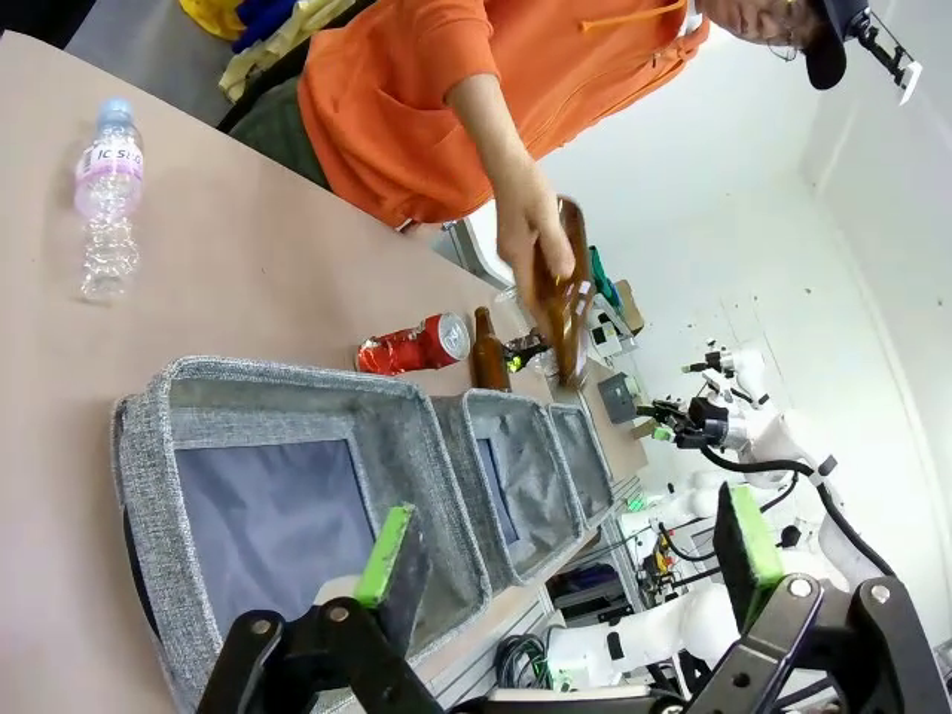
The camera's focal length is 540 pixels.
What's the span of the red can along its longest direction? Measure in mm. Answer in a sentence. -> Based on the photo, the length of the red can is estimated at 126 millimeters.
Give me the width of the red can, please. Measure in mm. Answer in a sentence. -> The real width of the red can is roughly 44 millimeters.
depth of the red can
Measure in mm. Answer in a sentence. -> The camera is separated from the red can by 549 millimeters.
